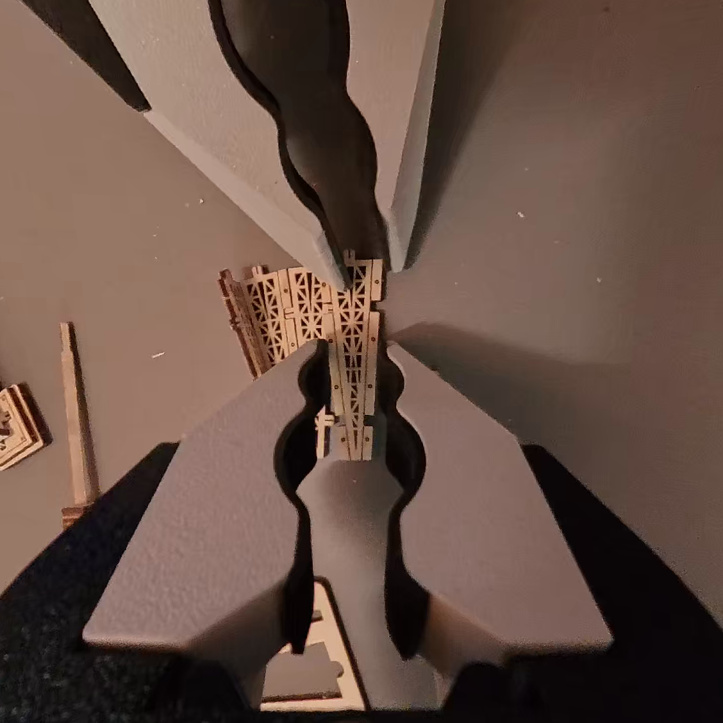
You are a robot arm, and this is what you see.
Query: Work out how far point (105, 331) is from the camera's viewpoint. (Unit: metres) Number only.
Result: 0.181
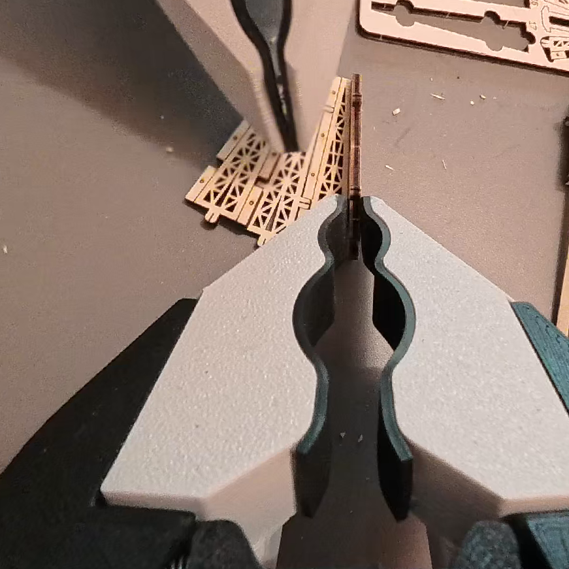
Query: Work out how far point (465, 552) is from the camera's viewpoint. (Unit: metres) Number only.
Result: 0.058
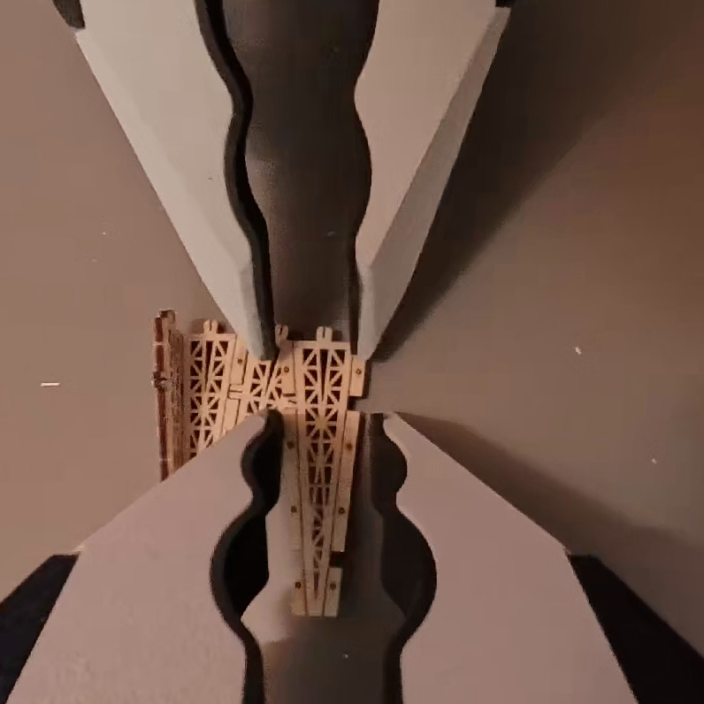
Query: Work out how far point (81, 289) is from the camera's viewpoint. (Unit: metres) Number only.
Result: 0.180
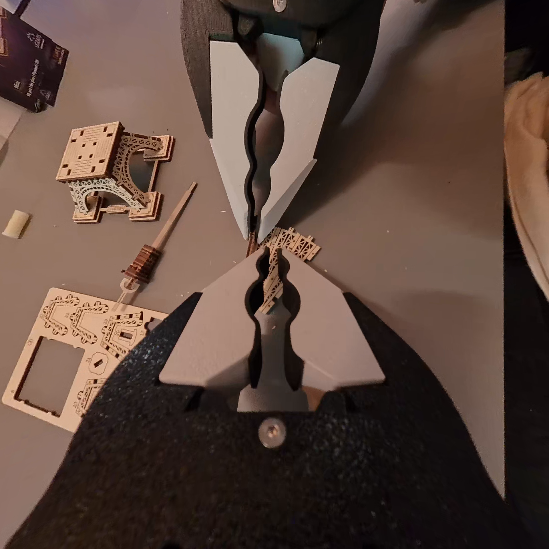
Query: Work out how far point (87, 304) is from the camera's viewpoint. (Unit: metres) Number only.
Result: 0.182
